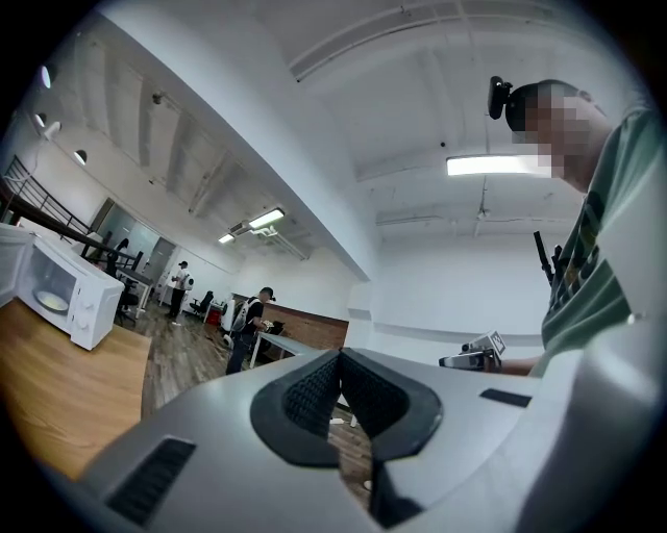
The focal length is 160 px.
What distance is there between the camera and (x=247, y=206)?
11.720 ft

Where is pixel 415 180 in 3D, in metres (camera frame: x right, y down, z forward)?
(1.144, -1.312, 1.953)

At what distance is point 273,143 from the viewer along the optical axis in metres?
1.03

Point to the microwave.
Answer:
(58, 292)

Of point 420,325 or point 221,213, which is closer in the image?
point 420,325

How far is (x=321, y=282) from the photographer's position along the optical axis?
358.3 centimetres

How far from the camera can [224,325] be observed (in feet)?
5.78

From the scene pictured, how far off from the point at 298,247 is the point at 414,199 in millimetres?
3000

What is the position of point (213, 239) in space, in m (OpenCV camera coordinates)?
(-4.585, -1.178, 4.984)

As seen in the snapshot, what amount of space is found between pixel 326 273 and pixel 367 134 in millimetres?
2756

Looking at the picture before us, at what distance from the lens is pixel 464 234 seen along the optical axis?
7.338 ft

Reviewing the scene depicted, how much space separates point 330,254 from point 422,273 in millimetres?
2130

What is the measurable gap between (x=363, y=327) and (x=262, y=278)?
12.249 feet

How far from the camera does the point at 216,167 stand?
240.7 cm

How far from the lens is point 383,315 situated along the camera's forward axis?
2.45 metres

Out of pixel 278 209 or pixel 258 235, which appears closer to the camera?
pixel 278 209

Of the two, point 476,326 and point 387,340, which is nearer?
point 476,326

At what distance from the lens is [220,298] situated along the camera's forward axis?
201.85 inches
